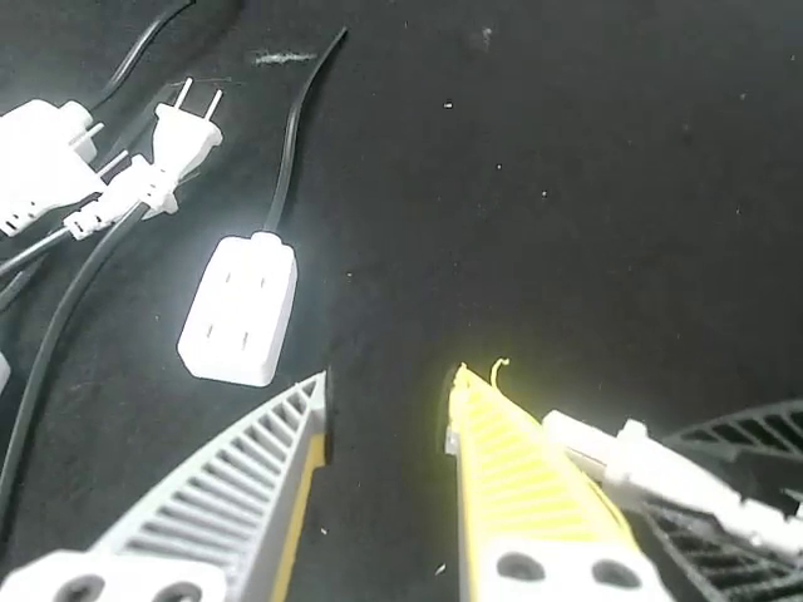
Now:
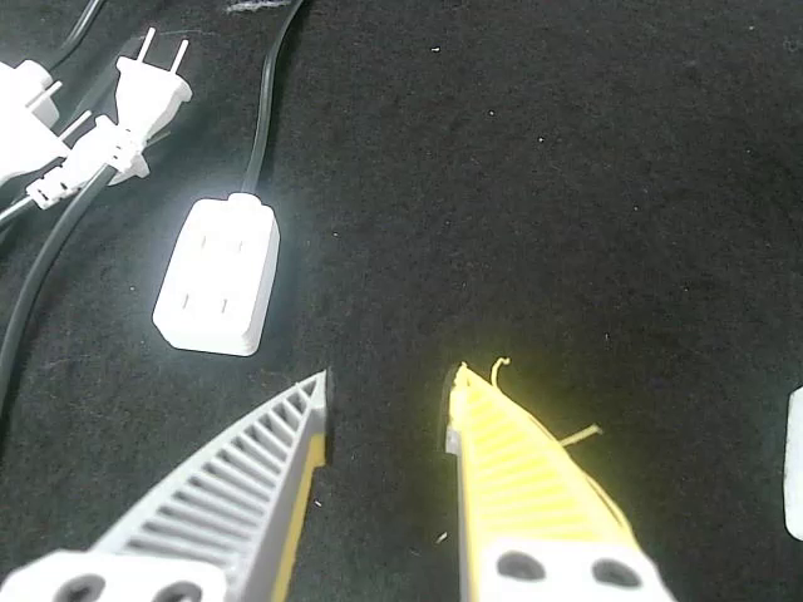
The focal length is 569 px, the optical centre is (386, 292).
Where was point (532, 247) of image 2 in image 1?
[535, 292]
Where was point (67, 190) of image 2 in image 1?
[101, 223]
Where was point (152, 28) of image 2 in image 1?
[189, 78]
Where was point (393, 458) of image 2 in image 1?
[398, 488]
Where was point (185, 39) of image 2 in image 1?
[218, 89]
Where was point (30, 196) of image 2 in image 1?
[67, 227]
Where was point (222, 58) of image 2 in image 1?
[250, 106]
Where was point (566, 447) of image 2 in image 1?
hidden
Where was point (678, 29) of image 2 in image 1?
[675, 93]
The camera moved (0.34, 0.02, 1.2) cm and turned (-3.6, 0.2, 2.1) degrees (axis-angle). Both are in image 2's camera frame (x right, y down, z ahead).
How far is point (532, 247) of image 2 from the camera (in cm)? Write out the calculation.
In image 1: (535, 292)
Lens distortion: small
Without the rotation = (535, 292) rotated by (3.6, -0.2, -2.1) degrees = (532, 251)
Disparity in y = 251 − 247 = 4 px, too small to triangulate
Depth ≈ 20.8 cm
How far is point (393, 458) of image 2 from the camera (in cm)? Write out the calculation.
In image 1: (398, 488)
Lens distortion: small
Without the rotation = (398, 488) rotated by (3.6, -0.2, -2.1) degrees = (402, 448)
Disparity in y = 448 − 458 = -10 px
Pixels from centre = 448 − 292 = 156 px
Depth = (focal length × move down − pixels from centre × move ahead) / disparity = (569 × 0.02 − 156 × 1.2) / (-10) = (11.38 − 187.2) / (-10) = -175.82 / (-10) = 17.6 cm
